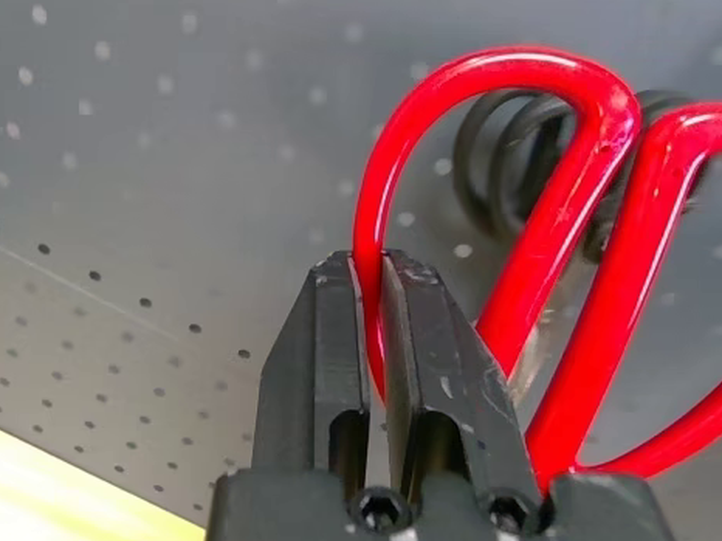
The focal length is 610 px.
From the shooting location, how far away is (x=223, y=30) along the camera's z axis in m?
0.19

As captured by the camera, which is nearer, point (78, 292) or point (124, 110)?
point (124, 110)

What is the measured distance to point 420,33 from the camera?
0.18 m

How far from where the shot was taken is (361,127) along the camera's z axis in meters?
0.20

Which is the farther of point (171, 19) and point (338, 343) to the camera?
point (171, 19)

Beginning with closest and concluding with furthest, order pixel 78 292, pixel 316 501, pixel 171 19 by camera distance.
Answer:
pixel 316 501
pixel 171 19
pixel 78 292

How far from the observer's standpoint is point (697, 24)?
0.17m

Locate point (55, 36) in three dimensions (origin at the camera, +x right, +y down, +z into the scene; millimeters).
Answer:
(-104, -79, 196)

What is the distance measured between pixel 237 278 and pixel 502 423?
177mm

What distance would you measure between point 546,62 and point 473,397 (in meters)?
0.06

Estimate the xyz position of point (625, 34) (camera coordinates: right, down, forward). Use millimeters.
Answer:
(76, -68, 177)

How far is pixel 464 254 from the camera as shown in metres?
0.22

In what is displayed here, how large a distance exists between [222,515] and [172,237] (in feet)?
0.62

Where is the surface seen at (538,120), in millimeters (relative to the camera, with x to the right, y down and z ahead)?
(52, -45, 182)

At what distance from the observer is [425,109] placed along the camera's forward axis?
0.12 m

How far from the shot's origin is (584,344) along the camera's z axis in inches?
4.33

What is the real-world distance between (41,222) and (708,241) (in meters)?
0.25

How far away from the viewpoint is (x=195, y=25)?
0.620ft

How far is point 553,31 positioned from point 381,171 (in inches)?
3.69

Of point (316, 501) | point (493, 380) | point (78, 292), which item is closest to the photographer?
point (316, 501)

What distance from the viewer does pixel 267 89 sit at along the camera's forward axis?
19.8 centimetres

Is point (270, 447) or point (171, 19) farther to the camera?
point (171, 19)
